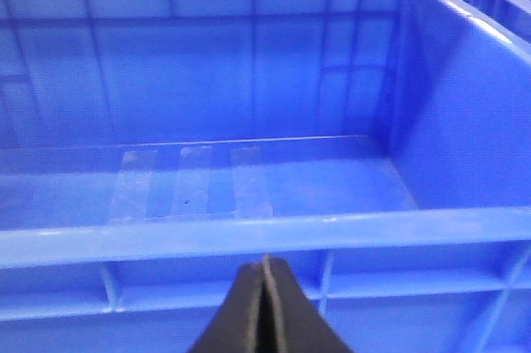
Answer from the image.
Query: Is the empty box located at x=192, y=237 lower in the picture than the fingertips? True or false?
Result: false
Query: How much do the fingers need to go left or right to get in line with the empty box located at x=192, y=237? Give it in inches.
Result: 0.8 in left
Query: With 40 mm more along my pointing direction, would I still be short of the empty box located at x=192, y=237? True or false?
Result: false
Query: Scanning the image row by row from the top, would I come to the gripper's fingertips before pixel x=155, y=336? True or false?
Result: true
